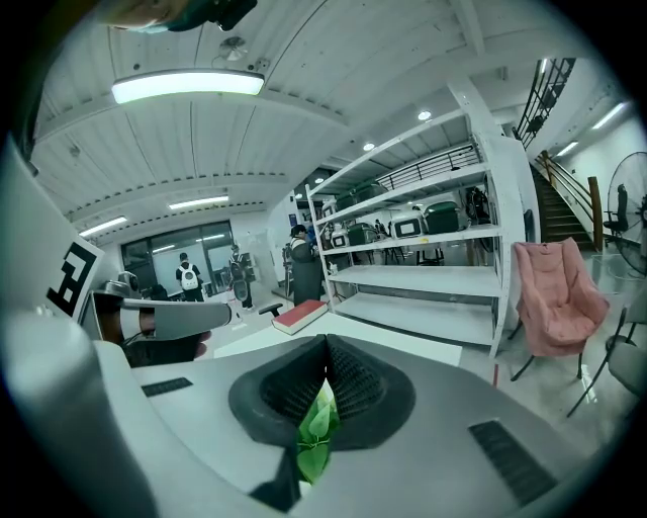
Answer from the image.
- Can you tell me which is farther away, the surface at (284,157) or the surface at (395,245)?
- the surface at (284,157)
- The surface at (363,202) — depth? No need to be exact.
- approximately 5 ft
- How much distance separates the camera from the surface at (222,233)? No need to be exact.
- approximately 14 ft
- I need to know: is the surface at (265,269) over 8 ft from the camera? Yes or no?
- yes
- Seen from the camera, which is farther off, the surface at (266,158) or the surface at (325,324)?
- the surface at (266,158)
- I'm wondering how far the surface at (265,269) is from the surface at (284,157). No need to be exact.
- approximately 10 ft
